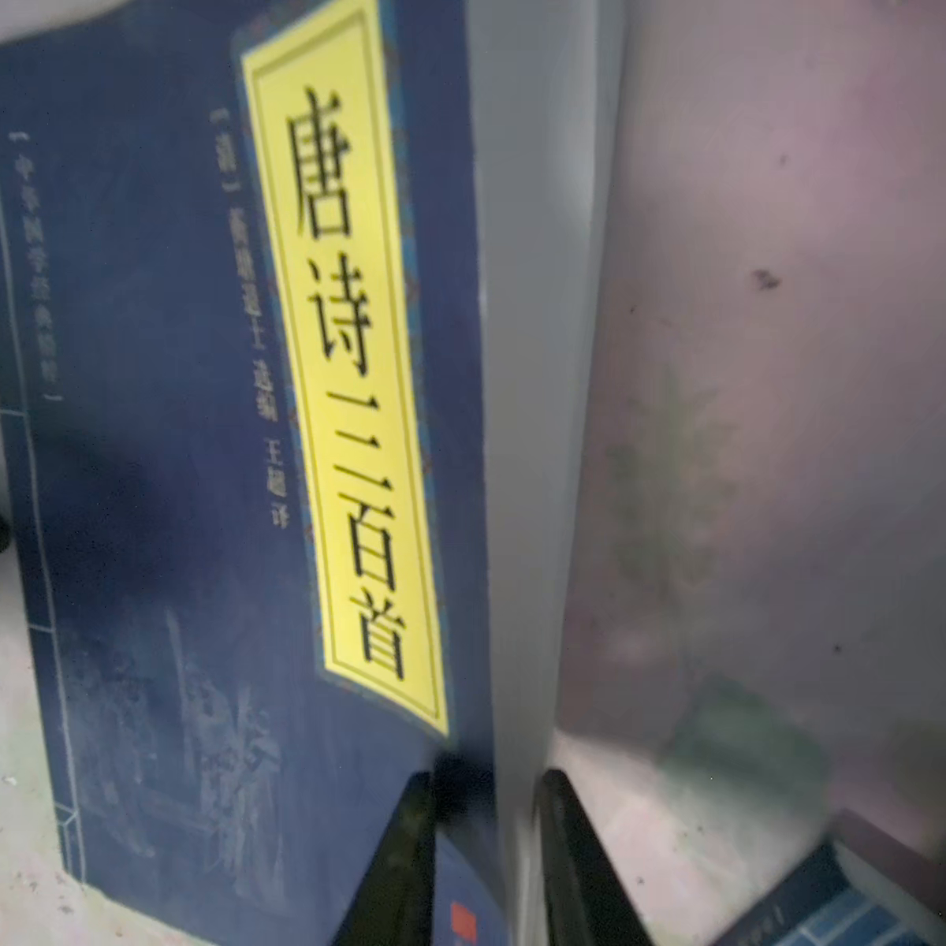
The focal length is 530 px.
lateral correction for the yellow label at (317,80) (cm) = 2 left
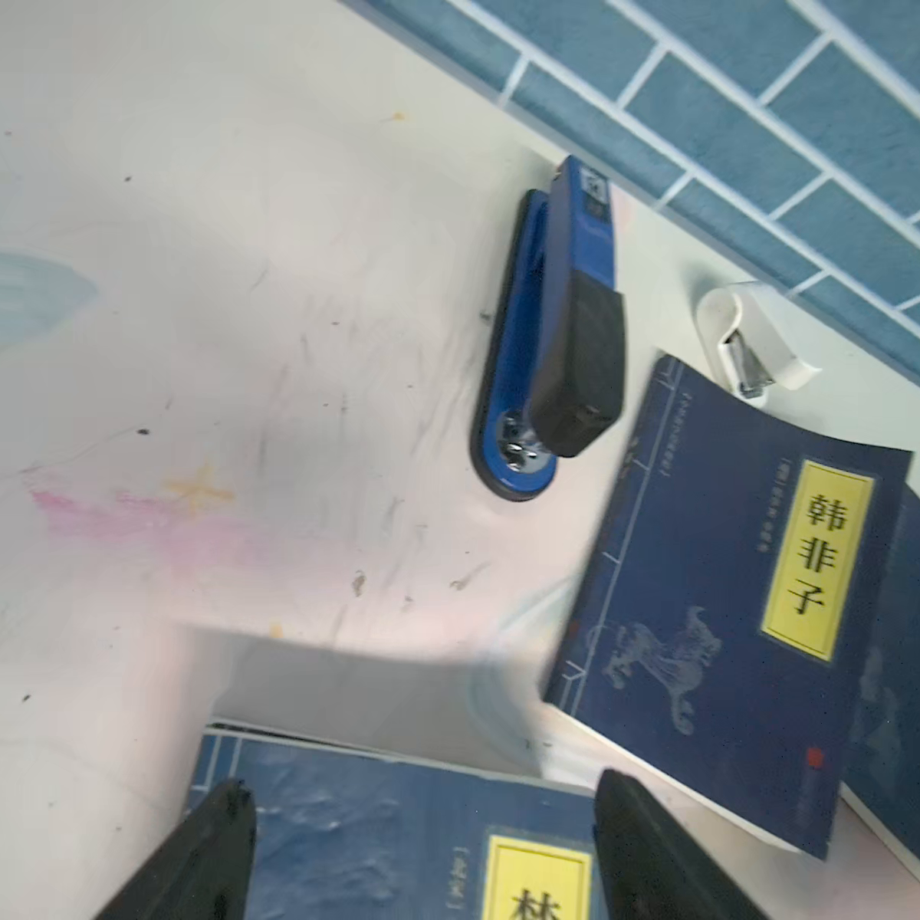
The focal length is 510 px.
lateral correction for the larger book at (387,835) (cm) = 1 left
